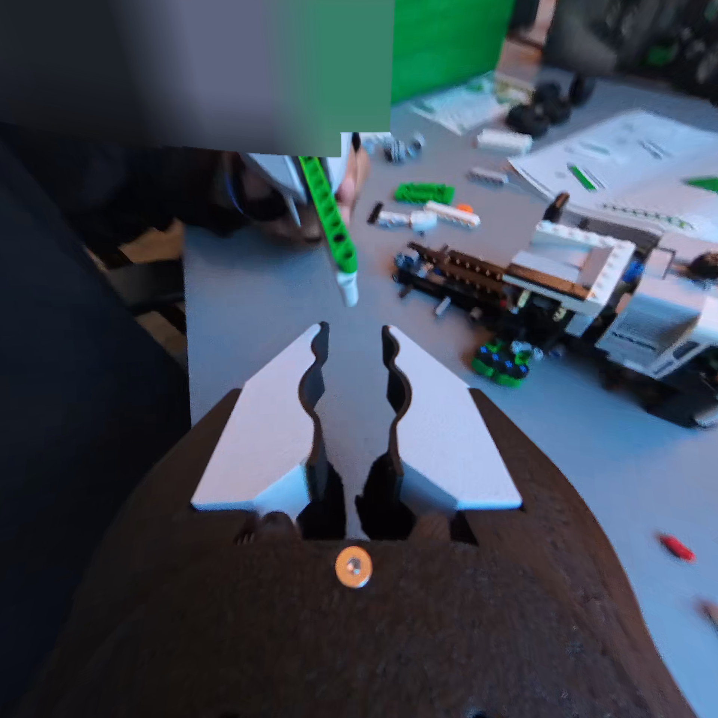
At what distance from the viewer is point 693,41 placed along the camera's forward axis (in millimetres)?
312

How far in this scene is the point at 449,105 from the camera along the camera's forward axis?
1.361 ft

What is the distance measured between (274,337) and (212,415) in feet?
0.541

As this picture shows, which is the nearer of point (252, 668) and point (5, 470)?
point (252, 668)

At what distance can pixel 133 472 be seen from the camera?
243 millimetres

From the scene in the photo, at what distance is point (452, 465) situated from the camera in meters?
0.071

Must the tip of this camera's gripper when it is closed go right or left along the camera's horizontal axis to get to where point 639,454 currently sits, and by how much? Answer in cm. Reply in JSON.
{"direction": "right", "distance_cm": 15.1}

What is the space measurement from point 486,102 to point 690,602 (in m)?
0.524

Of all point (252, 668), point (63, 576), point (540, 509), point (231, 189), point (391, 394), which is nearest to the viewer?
point (252, 668)

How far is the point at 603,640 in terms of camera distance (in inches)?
1.75

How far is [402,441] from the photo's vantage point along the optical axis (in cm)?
7.7

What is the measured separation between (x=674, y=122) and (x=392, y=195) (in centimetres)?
29.4

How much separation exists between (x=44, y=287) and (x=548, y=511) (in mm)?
300

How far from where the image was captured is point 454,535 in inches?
2.59

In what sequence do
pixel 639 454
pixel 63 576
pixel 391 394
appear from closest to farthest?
pixel 391 394
pixel 639 454
pixel 63 576

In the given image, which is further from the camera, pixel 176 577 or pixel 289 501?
pixel 289 501

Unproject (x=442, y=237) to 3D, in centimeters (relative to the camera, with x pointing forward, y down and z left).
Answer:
(27.6, -11.2, -7.7)

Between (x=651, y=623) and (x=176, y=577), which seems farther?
(x=651, y=623)

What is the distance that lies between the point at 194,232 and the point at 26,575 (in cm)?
31.9

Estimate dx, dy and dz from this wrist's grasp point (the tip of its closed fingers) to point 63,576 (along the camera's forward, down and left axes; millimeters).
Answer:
(33, 149, 182)

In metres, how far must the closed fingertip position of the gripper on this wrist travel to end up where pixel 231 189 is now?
0.219

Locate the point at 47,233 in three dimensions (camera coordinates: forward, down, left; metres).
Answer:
(0.214, -0.089, 0.222)

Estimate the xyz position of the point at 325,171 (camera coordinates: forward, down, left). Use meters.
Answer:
(0.130, -0.081, 0.014)

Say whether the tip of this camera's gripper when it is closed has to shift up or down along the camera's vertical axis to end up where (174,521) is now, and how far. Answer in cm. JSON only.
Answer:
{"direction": "down", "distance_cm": 4.7}

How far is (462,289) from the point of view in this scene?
229mm

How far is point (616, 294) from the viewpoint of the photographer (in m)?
0.156

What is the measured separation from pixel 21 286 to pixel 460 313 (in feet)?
0.965
